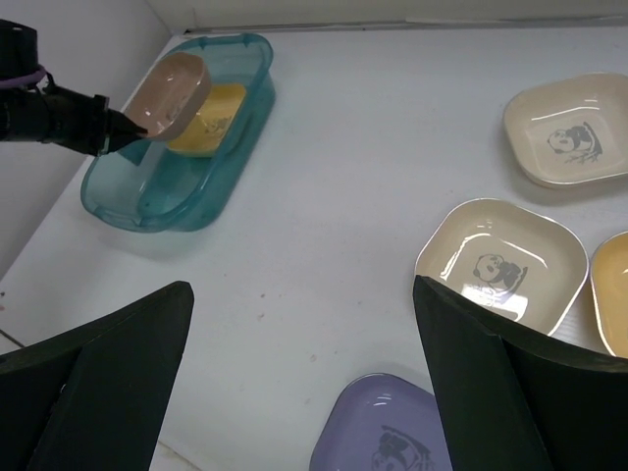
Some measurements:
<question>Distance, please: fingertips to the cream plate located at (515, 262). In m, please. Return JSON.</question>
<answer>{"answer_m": 0.342}</answer>
